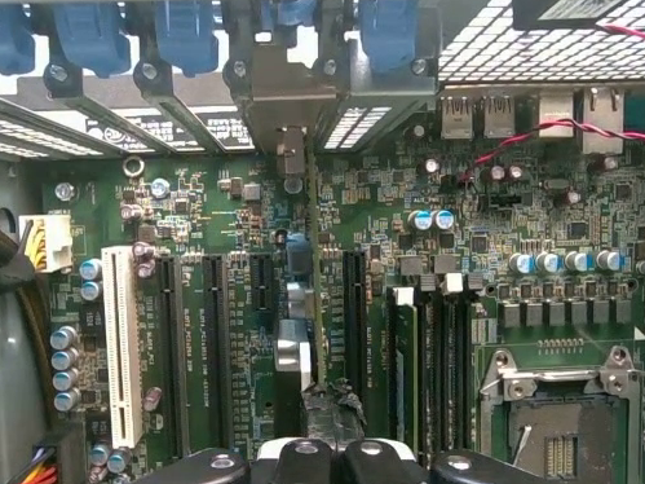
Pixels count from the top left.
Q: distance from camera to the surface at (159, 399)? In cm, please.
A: 22.4
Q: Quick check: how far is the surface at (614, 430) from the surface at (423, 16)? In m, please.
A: 0.219
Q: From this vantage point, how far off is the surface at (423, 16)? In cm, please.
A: 11.5
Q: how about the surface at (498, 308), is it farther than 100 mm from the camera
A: Yes
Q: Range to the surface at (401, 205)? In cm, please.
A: 22.8
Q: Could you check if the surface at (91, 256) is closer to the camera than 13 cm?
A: No
